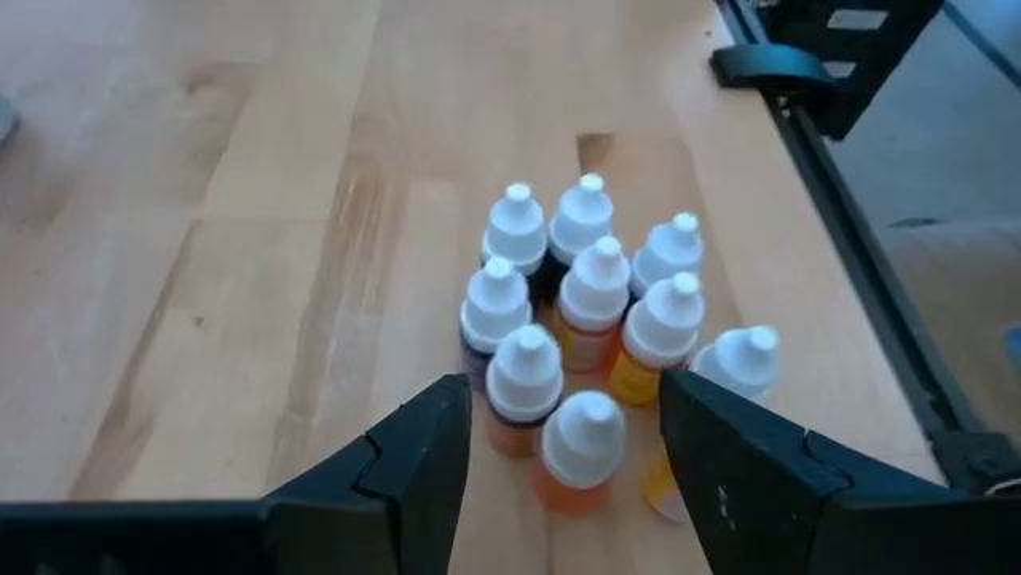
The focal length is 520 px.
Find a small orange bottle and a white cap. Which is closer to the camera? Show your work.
Small orange bottle: pixel (583, 432), depth ~ 10.1 cm
White cap: pixel (583, 218), depth ~ 13.5 cm
Compare the depths: 10.1 < 13.5
Closer to the camera: small orange bottle
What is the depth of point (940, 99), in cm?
155.3
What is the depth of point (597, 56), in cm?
25.1
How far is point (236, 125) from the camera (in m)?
0.209
